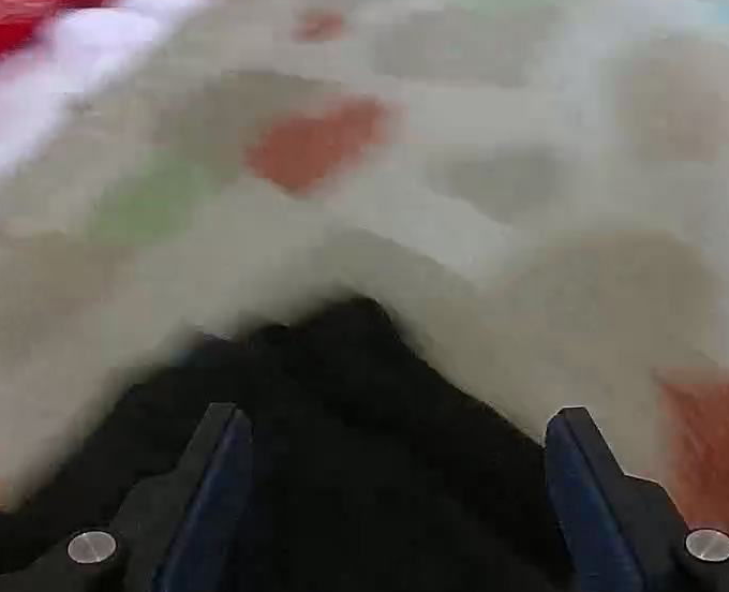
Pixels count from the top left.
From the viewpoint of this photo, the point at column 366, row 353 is 0.235 metres away.
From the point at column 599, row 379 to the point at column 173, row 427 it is 0.157 metres.
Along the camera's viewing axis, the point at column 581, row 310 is 0.243 metres out.
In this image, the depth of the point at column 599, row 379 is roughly 0.223 metres.
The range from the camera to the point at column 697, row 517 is 0.179 metres.
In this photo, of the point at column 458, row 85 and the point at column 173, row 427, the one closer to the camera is the point at column 173, row 427.
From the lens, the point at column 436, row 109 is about 0.360 metres away.
